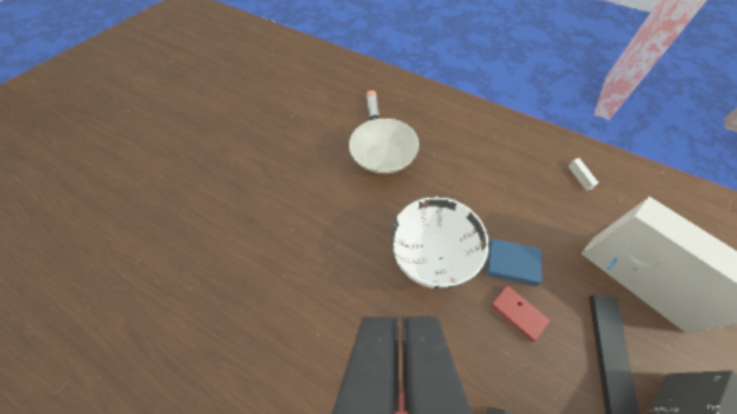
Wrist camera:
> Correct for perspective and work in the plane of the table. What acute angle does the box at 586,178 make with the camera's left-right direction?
76 degrees.
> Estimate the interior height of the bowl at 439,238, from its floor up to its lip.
0.050 metres.
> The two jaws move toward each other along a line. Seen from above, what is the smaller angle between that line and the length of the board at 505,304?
45 degrees.
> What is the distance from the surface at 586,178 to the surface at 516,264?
0.197 metres.
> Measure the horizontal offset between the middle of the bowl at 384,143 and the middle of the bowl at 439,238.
0.187 metres.
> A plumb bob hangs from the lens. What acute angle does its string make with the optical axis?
31 degrees.
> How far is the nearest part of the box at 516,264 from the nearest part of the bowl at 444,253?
0.023 metres.
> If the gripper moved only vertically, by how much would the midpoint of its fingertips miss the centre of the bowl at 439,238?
0.153 metres.
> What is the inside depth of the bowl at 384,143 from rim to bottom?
0.030 metres.
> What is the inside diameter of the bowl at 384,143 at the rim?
0.106 metres.
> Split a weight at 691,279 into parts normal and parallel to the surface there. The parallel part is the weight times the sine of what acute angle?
90 degrees.
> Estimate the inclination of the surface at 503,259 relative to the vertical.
90 degrees.
